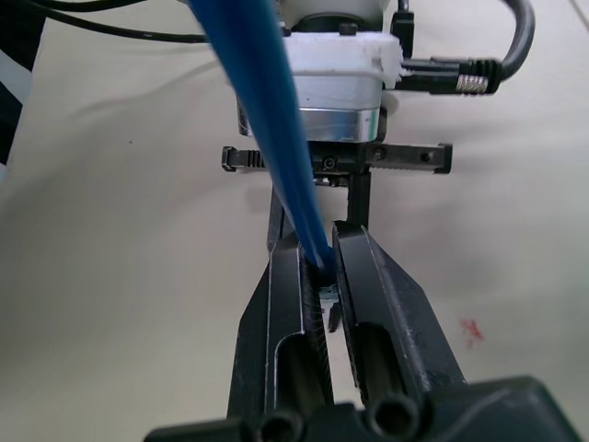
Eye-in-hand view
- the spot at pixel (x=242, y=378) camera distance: 2.4 inches
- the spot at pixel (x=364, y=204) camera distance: 6.6 inches
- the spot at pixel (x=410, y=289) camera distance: 2.7 inches
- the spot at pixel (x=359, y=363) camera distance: 2.5 inches
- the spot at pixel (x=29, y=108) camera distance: 10.5 inches
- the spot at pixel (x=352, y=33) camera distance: 4.6 inches
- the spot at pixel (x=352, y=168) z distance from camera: 6.3 inches
